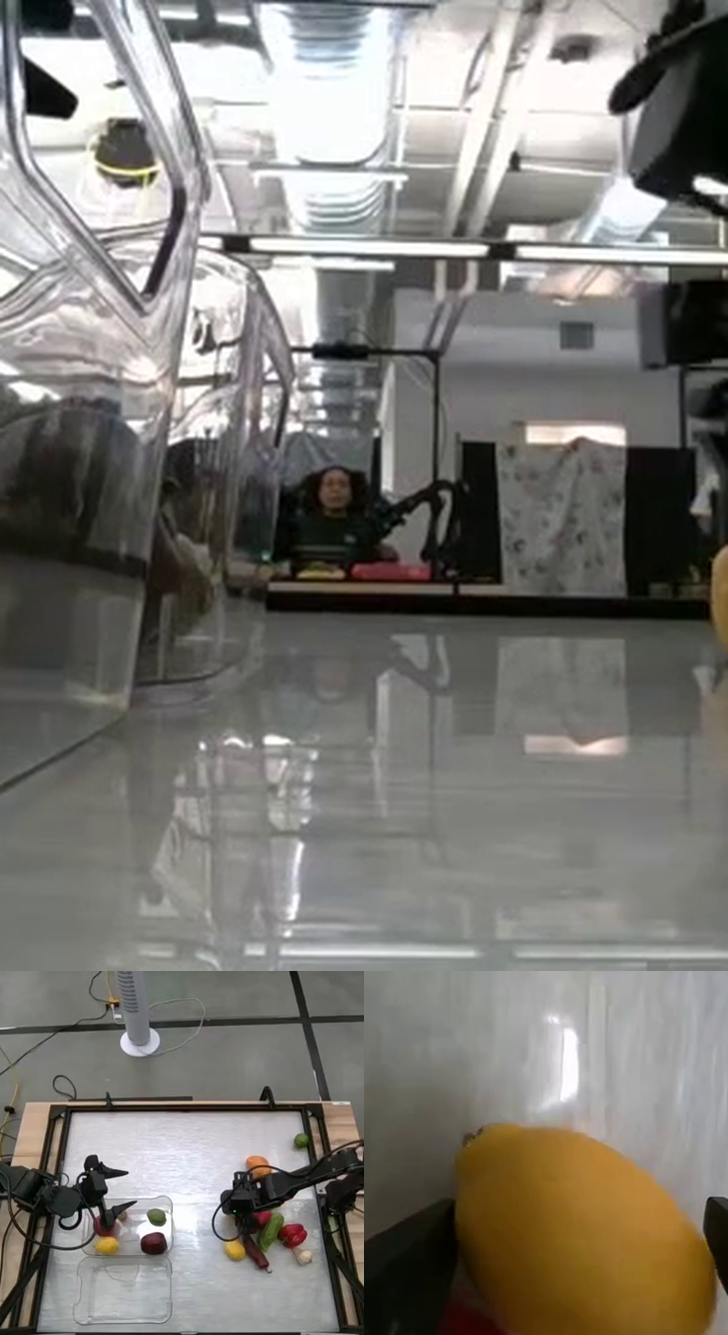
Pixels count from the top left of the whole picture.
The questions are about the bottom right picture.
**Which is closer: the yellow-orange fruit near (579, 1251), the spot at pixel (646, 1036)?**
the yellow-orange fruit near (579, 1251)

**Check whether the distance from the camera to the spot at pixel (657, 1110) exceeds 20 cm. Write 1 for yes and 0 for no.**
0

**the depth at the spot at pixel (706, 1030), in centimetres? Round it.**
around 14 cm

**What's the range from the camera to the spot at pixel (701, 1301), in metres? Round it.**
around 0.09 m

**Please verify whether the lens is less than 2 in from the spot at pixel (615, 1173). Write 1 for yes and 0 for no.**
0

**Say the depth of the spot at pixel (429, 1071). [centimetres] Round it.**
around 12 cm

